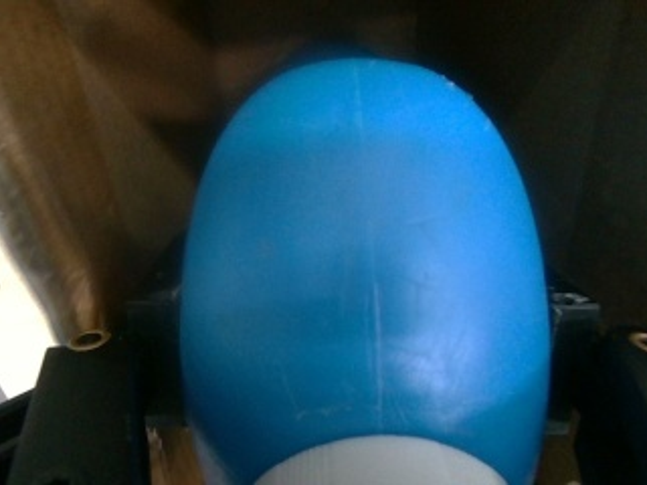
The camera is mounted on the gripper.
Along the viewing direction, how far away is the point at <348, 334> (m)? 0.065
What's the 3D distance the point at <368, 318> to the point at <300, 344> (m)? 0.011
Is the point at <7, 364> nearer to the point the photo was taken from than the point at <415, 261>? no
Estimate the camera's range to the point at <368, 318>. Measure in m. 0.066
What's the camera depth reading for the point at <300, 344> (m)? 0.066
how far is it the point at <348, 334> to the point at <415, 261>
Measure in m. 0.015
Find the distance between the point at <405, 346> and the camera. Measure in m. 0.065
